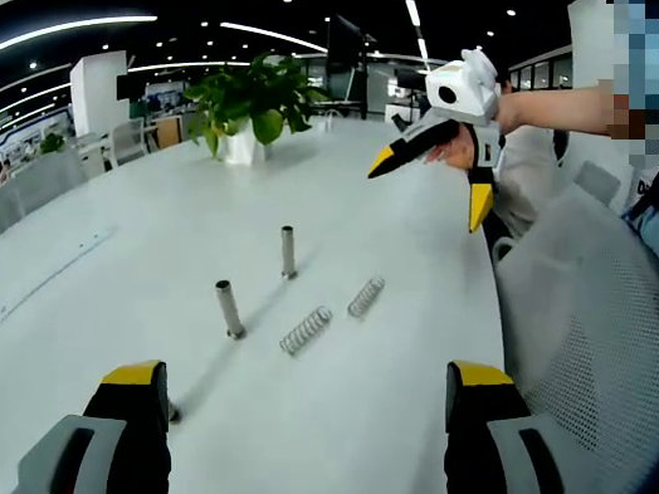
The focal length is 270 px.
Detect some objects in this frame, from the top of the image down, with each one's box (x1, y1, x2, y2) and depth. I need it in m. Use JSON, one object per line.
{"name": "black monitor", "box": [327, 15, 365, 67], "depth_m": 1.427}
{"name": "green potted plant", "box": [185, 54, 327, 165], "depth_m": 0.538}
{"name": "black monitor", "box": [117, 74, 145, 101], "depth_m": 2.690}
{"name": "grey mesh chair", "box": [111, 118, 148, 166], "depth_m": 2.447}
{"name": "metal cylindrical pin", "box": [282, 226, 297, 279], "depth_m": 0.281}
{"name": "metal spring", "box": [347, 277, 385, 318], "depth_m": 0.238}
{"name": "metal cylindrical pin", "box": [215, 280, 245, 339], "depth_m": 0.215}
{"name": "metal spring", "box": [279, 307, 332, 356], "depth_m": 0.236}

